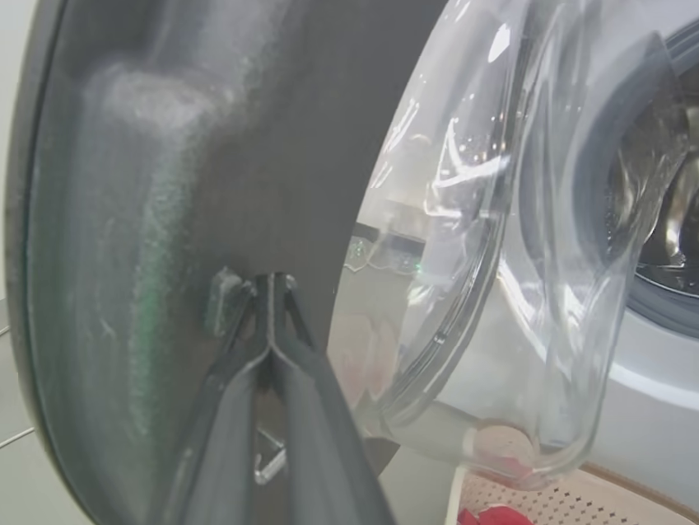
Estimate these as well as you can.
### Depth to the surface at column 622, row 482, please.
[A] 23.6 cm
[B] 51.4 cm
[B]

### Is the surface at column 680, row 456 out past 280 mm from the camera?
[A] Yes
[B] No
[A]

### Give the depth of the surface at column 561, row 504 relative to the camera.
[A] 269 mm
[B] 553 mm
[B]

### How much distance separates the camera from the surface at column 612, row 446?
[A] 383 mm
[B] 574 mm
[B]

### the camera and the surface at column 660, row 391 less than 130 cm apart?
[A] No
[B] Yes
[B]

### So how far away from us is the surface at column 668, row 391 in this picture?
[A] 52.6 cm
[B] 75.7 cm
[A]

